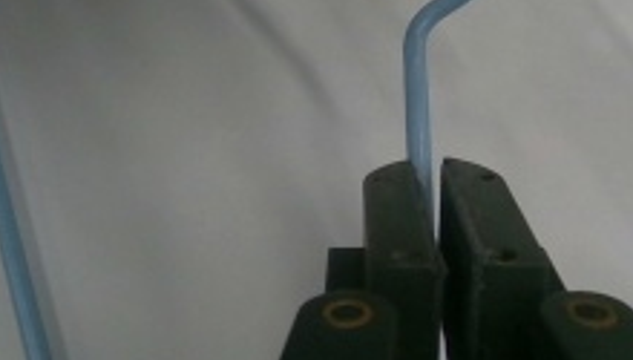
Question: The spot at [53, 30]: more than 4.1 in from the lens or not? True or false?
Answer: true

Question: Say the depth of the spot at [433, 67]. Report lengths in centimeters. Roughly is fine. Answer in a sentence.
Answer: From the viewpoint of this photo, the spot at [433, 67] is 16 cm away.

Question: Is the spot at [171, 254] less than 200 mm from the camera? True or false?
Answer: true

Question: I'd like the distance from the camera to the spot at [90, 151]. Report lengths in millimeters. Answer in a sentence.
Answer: The estimated depth of the spot at [90, 151] from the camera is 155 mm.

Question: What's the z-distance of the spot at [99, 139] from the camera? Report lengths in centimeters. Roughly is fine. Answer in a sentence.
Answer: In camera coordinates, the spot at [99, 139] has a depth of 16 cm.

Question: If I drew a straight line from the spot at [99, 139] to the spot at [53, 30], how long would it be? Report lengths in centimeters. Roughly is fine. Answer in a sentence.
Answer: The real-world distance between the spot at [99, 139] and the spot at [53, 30] is approximately 3 cm.

